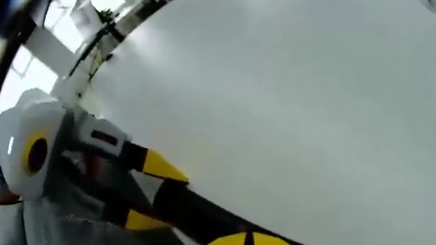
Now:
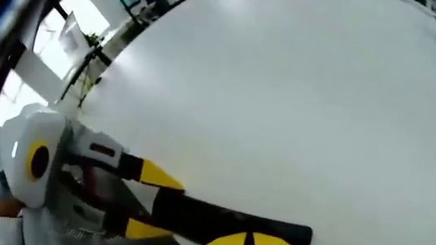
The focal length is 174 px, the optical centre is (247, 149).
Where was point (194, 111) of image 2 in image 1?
[203, 100]
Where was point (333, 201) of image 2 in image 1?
[336, 215]
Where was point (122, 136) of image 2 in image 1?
[127, 119]
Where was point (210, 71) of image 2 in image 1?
[224, 58]
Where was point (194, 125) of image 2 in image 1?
[202, 116]
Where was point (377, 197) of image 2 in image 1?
[379, 217]
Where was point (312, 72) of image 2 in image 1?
[332, 73]
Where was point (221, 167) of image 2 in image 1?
[226, 164]
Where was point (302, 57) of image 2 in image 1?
[323, 55]
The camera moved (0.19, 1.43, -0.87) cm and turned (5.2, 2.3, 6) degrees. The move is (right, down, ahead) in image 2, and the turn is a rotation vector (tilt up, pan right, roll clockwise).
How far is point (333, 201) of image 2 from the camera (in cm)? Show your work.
Match in image 1: (336, 215)
Lens distortion: too large to triangulate
Depth ≈ 13.1 cm
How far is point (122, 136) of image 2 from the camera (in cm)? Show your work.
Match in image 1: (127, 119)
Lens distortion: too large to triangulate
Depth ≈ 24.2 cm
